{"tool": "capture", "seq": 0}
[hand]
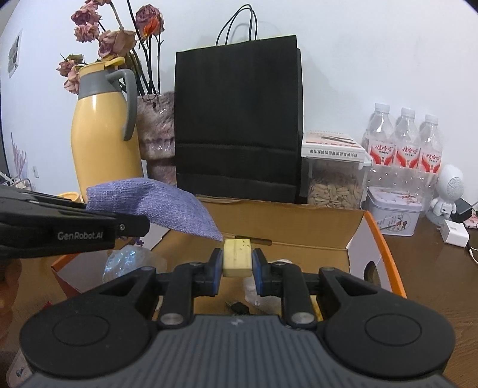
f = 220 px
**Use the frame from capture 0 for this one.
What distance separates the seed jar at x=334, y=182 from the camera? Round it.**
0.36 metres.

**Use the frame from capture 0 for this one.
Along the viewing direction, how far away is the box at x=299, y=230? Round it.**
0.31 metres.

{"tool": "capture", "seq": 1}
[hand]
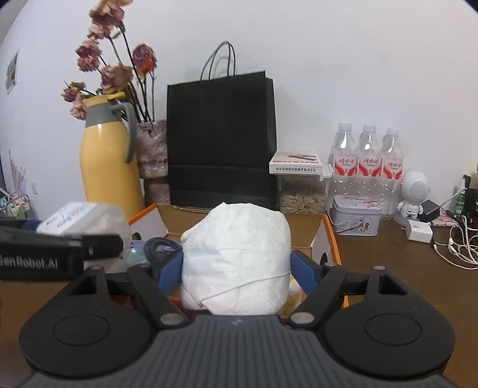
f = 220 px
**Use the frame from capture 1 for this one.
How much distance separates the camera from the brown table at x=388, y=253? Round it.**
0.34 metres.

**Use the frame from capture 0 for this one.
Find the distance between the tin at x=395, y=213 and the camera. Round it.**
0.32 metres.

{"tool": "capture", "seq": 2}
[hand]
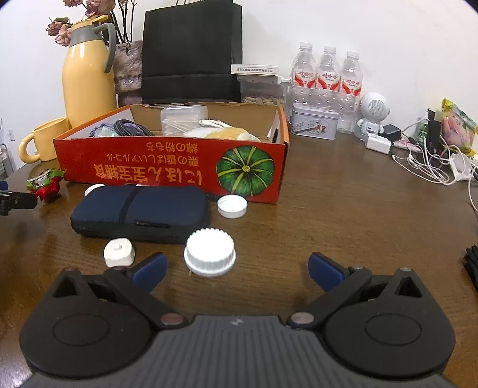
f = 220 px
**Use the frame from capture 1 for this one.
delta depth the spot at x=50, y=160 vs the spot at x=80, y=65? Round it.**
0.48 metres.

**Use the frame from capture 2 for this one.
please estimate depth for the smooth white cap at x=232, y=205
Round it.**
0.23 metres.

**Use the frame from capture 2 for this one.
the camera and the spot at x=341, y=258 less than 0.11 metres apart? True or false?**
False.

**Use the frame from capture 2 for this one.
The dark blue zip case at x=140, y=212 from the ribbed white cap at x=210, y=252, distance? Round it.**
0.07 metres.

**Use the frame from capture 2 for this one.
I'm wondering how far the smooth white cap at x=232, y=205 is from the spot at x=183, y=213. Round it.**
0.06 metres.

